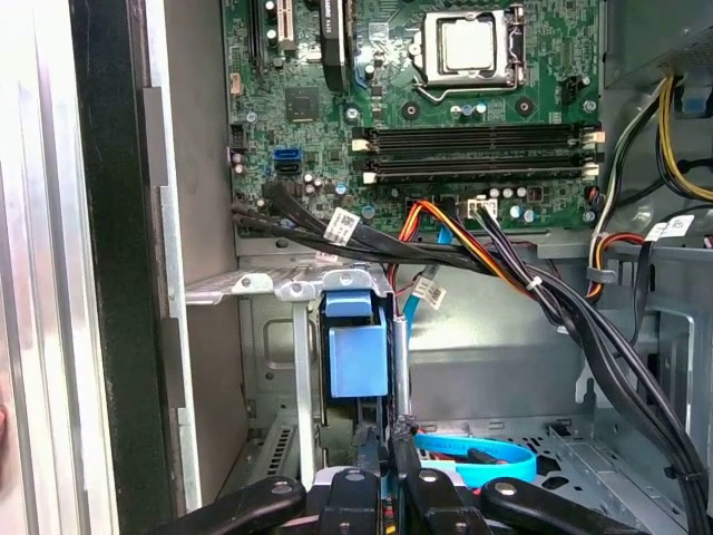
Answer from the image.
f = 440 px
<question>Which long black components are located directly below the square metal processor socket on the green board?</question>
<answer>The memory slots</answer>
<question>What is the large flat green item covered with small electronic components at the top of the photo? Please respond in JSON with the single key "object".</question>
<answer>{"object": "motherboard"}</answer>
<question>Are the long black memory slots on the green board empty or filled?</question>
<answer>Empty</answer>
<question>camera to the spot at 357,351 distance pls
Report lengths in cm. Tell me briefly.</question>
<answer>It's about 16.2 centimetres away.</answer>
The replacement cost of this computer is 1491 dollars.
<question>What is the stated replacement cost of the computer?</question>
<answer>1491 dollars</answer>
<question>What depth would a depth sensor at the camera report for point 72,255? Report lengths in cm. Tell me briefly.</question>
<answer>Approximately 31.7 centimetres.</answer>
